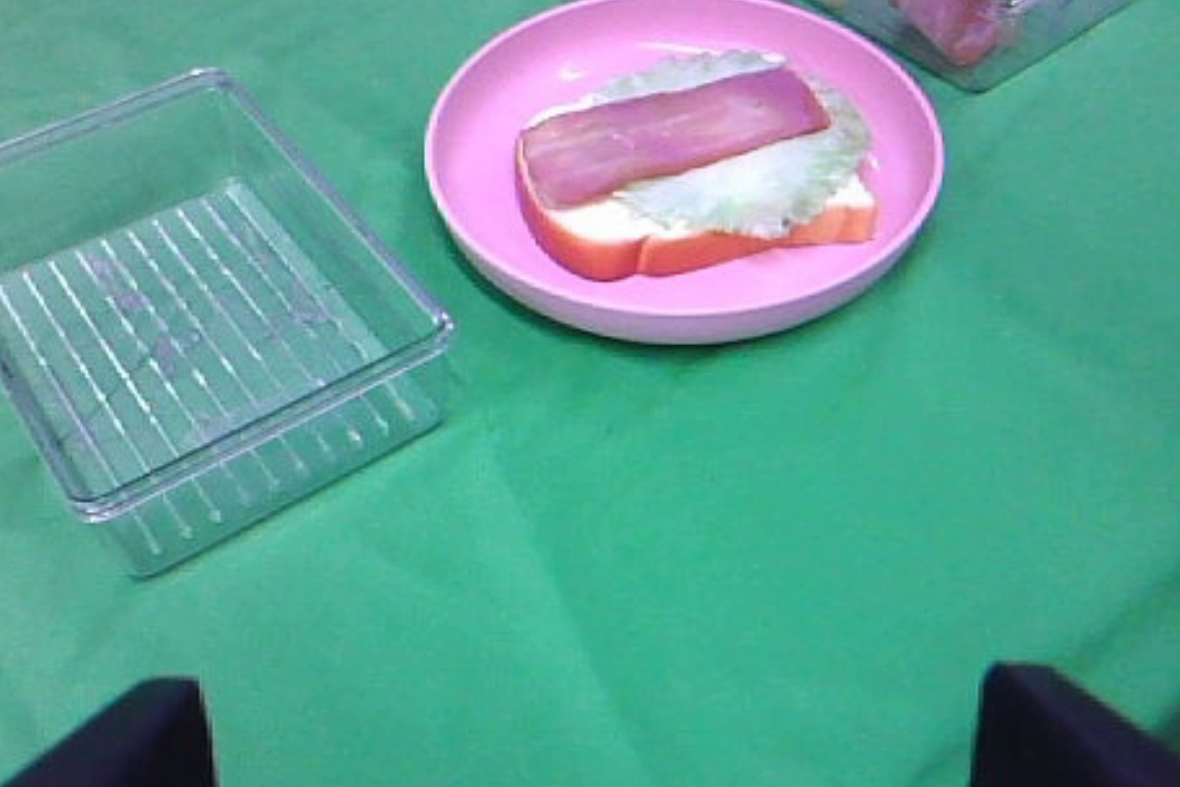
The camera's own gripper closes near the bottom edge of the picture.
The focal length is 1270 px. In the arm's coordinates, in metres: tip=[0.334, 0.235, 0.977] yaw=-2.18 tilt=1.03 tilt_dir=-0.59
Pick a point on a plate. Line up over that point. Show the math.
Plate: pixel (490, 223)
Spot straight below the gripper: below the image
Error right in the image ≈ -0.039 m
Error up in the image ≈ 0.340 m
Image right, in the arm's axes = (cos(yaw), sin(yaw)) = (cos(-2.18), sin(-2.18)) = (-0.572, -0.820)
Image up, in the arm's axes = (-sin(yaw), cos(yaw)) = (0.820, -0.572)
Move = error right × image right + error up × image up = -0.039 × (-0.572, -0.820) + 0.340 × (0.820, -0.572) = (0.301, -0.162) m
Target = tip + move = (0.334, 0.235) + (0.301, -0.162) = (0.635, 0.073) m
Length of the move = √(0.301² + (-0.162)²) = 0.342 m
Lined up before the move (within 0.02 m)? 0.342 ≥ 0.02, so no
